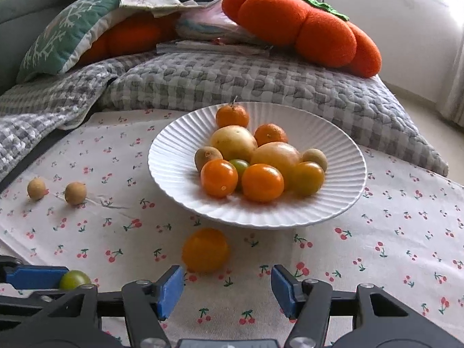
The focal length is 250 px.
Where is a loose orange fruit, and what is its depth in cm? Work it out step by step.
Pixel: (205, 251)
Edges: (181, 250), (230, 250)
Apparent size = 230 - 181 = 49 px
Real size ≈ 3.7 cm
Distance = focal length × real size / apparent size = 250 × 3.7 / 49 = 18.9 cm
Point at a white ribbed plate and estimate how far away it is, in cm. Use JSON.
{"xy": [168, 171], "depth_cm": 22.3}
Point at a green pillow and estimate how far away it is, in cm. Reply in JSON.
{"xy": [69, 35], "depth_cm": 36.2}
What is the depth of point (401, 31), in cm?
131.3
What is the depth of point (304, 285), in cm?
9.4
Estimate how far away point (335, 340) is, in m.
0.15
